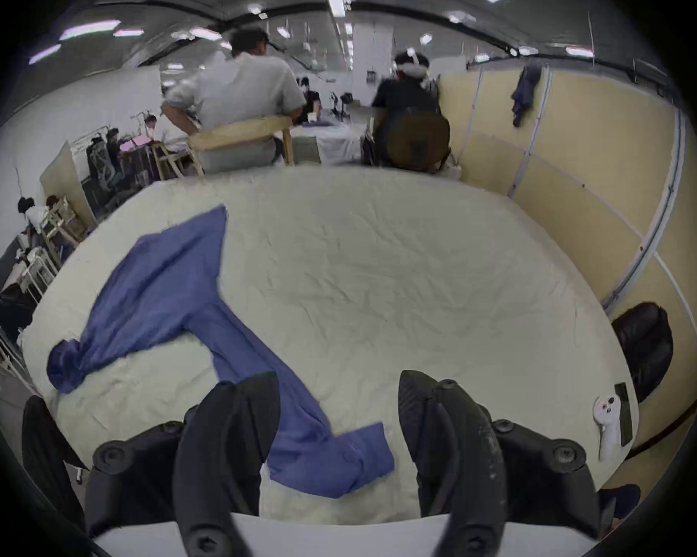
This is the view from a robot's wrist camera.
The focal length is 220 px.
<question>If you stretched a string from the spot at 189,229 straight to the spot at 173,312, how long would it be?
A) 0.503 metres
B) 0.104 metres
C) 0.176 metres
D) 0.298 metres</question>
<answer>D</answer>
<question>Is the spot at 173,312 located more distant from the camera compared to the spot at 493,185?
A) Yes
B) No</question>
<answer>B</answer>
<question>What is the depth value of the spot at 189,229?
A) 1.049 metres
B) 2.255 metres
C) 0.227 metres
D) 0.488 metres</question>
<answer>D</answer>
